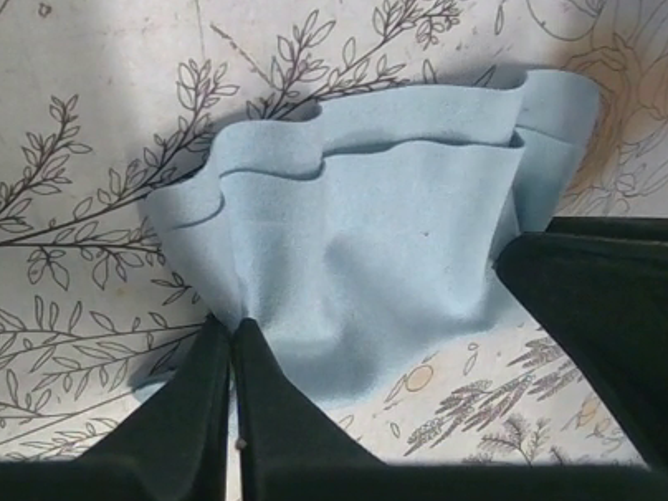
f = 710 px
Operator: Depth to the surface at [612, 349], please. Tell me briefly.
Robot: The camera is 16.6cm from the surface at [612, 349].
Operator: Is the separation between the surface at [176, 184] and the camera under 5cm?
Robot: No
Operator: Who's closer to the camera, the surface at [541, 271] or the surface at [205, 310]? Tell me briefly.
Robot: It's the surface at [205, 310].
